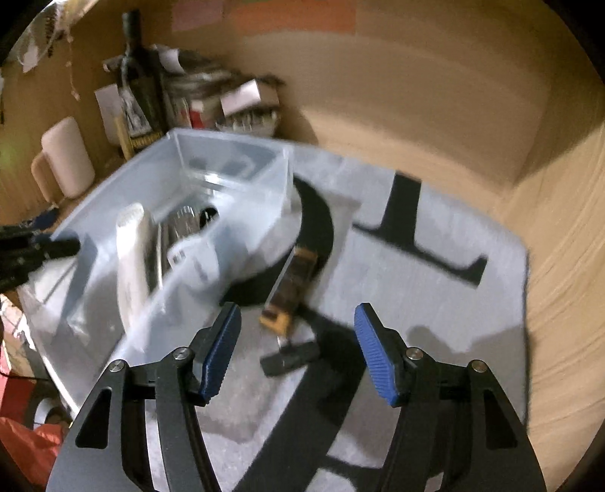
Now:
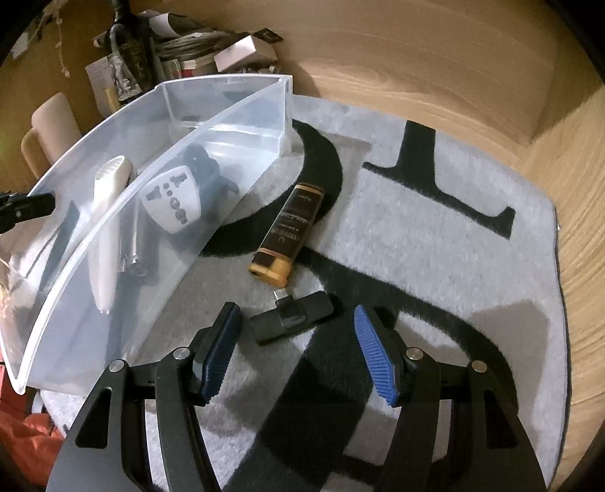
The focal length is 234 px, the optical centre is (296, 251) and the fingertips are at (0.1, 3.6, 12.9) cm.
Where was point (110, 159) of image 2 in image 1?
[128, 205]
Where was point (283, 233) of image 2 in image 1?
[284, 291]
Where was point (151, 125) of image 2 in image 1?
[164, 173]
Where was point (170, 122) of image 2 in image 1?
[181, 170]
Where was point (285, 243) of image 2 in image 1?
[286, 302]
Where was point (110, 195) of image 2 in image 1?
[134, 245]
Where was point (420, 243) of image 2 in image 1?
[395, 297]
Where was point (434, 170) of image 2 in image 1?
[414, 227]
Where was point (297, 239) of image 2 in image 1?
[295, 296]
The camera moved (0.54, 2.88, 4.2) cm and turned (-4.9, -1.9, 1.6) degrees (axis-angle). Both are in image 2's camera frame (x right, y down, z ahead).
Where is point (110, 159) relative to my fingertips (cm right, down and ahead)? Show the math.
Same point in image 1: (128, 205)
Lens distortion: too large to triangulate
Depth by eye ≈ 16.8 cm
Right of the camera ≈ -19.1 cm
Down from the camera ≈ -9.4 cm
Offset = (right, down, depth) − fingertips = (-19.1, -9.4, 16.8) − (0.1, 3.6, 12.9) = (-19.2, -13.0, 3.9) cm
Would the fingertips close on that exact spot? no
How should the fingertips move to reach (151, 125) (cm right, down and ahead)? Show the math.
Same point in image 1: (164, 173)
Lens distortion: too large to triangulate
Depth by eye ≈ 19.9 cm
Right of the camera ≈ -16.5 cm
Down from the camera ≈ -14.3 cm
Offset = (right, down, depth) − fingertips = (-16.5, -14.3, 19.9) − (0.1, 3.6, 12.9) = (-16.6, -17.9, 7.0) cm
Would the fingertips close on that exact spot? no
